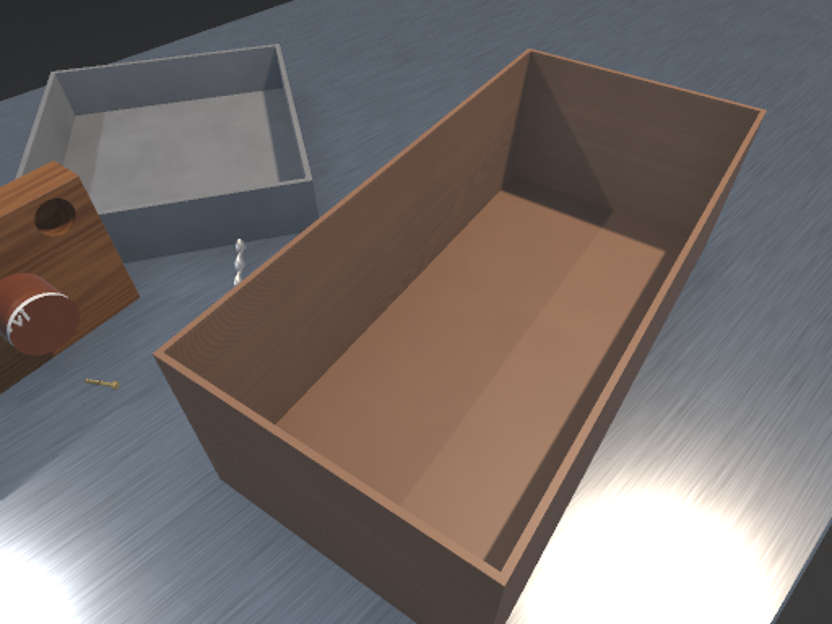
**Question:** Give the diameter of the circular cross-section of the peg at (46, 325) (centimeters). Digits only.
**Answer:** 4.3

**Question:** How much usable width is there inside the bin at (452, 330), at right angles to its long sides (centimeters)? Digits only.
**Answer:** 17.9

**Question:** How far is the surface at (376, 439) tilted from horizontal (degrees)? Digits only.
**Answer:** 0

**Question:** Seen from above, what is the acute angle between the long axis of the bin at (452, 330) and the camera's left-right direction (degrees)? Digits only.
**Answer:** 56

